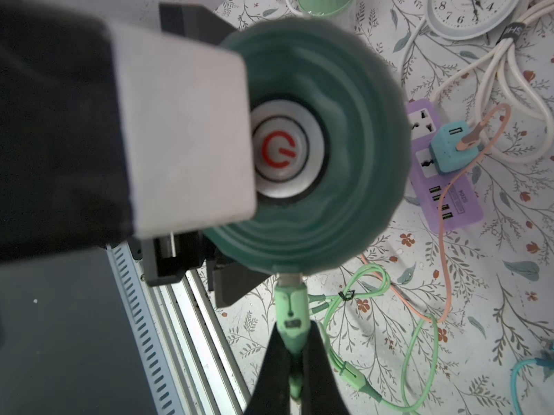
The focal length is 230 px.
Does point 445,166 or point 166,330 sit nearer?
point 445,166

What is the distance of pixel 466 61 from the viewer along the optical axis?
0.303 m

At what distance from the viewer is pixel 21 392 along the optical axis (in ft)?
1.452

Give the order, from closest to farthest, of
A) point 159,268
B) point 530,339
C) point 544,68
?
point 159,268 → point 530,339 → point 544,68

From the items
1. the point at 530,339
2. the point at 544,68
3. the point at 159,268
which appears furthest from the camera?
the point at 544,68

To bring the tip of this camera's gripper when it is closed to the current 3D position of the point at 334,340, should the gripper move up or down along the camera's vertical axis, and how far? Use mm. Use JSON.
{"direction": "down", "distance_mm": 108}

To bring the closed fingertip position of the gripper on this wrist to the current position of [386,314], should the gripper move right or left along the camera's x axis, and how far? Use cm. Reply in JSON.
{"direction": "right", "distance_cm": 12.7}

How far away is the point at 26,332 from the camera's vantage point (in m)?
0.469

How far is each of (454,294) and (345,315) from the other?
130 millimetres

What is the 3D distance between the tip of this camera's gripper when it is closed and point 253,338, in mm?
263

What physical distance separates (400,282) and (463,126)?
0.179 m

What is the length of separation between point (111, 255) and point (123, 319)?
0.108 metres

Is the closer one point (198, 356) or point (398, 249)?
point (398, 249)

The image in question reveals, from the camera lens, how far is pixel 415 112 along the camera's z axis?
284mm

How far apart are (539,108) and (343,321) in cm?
34.1

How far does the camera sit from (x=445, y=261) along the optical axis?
26.5 centimetres

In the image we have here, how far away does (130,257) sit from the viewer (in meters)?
0.425

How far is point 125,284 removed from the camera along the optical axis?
41.7 cm

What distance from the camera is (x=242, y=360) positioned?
326 millimetres

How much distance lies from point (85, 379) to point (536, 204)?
68.2 cm

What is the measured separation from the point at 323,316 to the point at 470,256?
0.626ft

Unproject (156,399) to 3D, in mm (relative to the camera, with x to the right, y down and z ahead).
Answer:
(-172, 258, 355)

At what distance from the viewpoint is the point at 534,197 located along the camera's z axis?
248mm

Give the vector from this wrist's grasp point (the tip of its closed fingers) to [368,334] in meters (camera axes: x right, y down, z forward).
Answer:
(0.105, 0.097, 0.184)

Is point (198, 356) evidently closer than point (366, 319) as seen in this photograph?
No

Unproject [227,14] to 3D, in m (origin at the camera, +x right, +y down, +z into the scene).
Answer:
(-0.100, -0.371, 0.482)

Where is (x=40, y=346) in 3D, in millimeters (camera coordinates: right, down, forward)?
(-415, 229, 451)
